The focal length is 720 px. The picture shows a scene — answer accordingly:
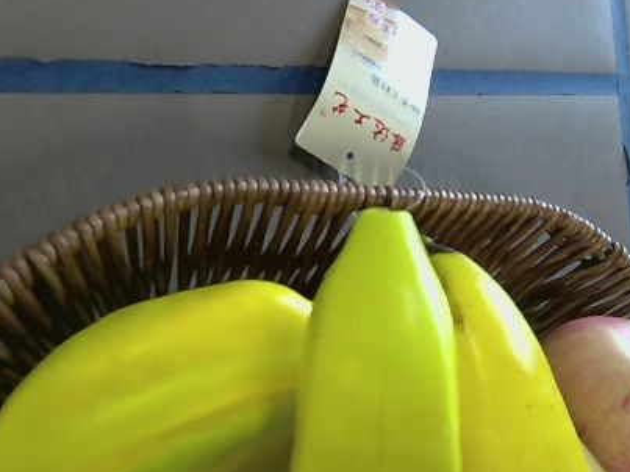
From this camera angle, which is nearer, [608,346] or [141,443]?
[141,443]

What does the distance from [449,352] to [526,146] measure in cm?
19.0

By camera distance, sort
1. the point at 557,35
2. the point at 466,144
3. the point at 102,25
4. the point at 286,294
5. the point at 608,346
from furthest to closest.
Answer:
1. the point at 557,35
2. the point at 466,144
3. the point at 608,346
4. the point at 102,25
5. the point at 286,294

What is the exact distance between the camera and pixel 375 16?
0.269 m

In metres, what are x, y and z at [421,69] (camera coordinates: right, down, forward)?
(0.040, -0.063, 0.276)

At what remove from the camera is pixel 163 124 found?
8.87 inches

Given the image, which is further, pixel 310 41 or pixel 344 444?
pixel 310 41

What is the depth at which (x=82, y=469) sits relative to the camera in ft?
0.474

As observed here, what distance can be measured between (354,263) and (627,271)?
0.544 ft

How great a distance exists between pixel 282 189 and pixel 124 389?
6.8cm

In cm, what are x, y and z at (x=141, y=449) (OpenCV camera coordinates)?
(-3.5, 4.4, 14.6)

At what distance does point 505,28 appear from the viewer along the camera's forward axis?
30.9 cm

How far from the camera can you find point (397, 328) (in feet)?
0.461

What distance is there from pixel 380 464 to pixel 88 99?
14.0cm

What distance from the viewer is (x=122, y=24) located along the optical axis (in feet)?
0.723

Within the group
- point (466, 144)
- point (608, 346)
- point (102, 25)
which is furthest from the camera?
point (466, 144)

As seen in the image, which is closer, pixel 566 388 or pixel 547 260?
pixel 566 388

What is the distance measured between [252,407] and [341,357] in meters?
0.028

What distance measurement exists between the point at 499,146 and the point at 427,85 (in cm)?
4.8

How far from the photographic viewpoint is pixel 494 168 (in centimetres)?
30.2

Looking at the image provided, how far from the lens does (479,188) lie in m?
0.296

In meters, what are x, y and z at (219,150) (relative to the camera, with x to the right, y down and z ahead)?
(-0.031, -0.028, 0.235)

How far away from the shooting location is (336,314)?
5.66 inches
